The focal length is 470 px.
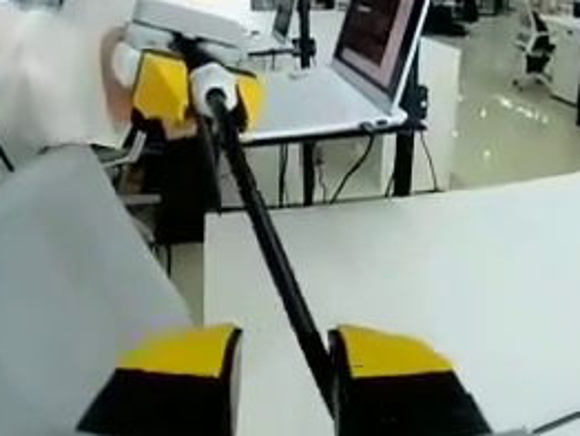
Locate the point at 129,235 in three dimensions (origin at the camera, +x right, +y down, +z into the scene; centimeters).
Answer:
(-14.8, 2.0, 41.7)

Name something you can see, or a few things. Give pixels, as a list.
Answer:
- cable (268, 242)

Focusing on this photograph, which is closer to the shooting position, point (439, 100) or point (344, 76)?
point (344, 76)

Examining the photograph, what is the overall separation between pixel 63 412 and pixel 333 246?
42.2cm

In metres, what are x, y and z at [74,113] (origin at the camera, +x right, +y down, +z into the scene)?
(-0.178, -0.079, 0.348)

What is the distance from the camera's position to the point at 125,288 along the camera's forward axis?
0.39 metres

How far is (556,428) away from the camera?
339mm

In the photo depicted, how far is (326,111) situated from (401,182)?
0.861 feet

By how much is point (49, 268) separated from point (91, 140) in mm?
122

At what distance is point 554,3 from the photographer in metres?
4.33

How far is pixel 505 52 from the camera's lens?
4.40 metres

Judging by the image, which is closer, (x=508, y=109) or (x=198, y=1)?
(x=198, y=1)

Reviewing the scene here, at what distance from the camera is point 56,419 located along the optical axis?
266 millimetres

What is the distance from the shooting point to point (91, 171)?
1.253 ft

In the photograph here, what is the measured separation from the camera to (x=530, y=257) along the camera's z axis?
574 millimetres

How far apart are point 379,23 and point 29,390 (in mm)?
694

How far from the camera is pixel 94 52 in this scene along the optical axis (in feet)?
1.11

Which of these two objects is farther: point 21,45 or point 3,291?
point 21,45
